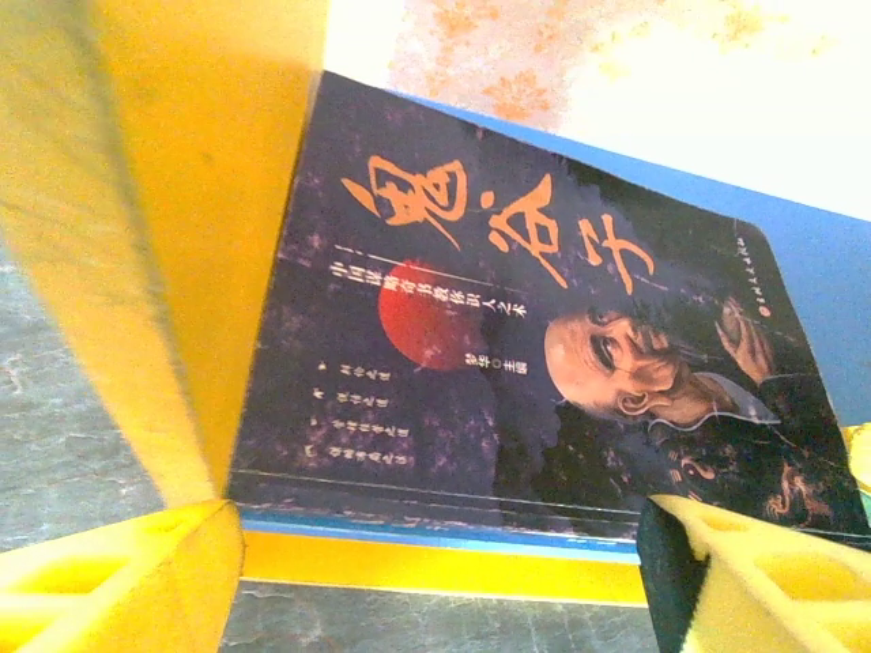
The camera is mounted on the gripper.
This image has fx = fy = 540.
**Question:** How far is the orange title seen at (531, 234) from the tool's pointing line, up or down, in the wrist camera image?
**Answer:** Up by 1.6 cm

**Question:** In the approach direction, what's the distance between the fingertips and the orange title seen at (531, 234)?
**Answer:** Approx. 12.7 cm

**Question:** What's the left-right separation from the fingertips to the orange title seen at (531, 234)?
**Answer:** Right by 3.5 cm

